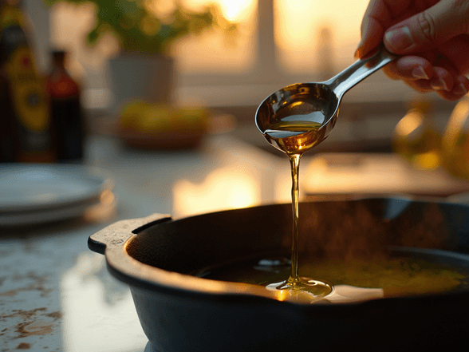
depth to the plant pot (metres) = 1.8
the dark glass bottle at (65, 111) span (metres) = 0.2
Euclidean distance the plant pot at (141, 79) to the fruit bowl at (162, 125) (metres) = 0.2
